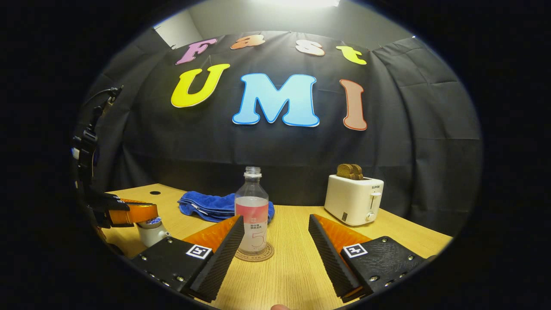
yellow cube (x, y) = Can't see any yellow cube
round coaster position in the image = (255, 257)
front-most of pixel (261, 64), the white toaster = The white toaster
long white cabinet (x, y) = Not in view
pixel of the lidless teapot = Not visible
